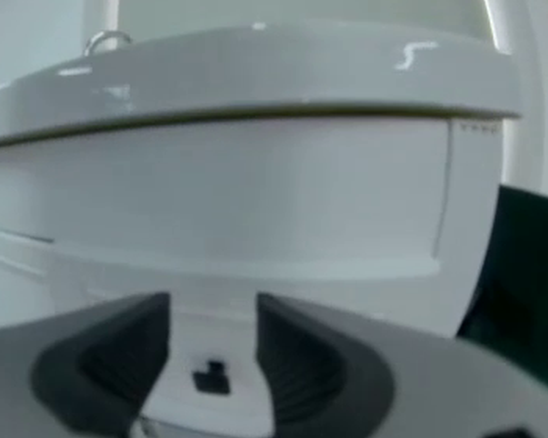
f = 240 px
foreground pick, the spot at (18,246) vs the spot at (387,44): the spot at (387,44)
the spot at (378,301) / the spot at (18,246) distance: 0.334 m
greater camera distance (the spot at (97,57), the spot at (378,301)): the spot at (378,301)
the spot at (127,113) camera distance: 0.114 m
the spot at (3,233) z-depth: 0.154 m
